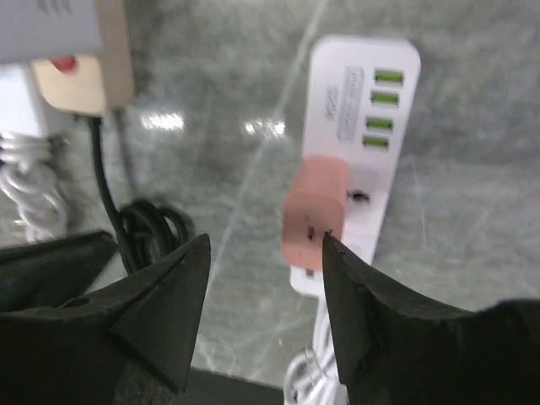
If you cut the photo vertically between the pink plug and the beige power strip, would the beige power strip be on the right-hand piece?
No
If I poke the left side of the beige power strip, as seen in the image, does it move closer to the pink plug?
Yes
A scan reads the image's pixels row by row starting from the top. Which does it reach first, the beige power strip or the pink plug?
The beige power strip
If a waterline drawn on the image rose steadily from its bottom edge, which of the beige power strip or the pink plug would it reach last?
The beige power strip
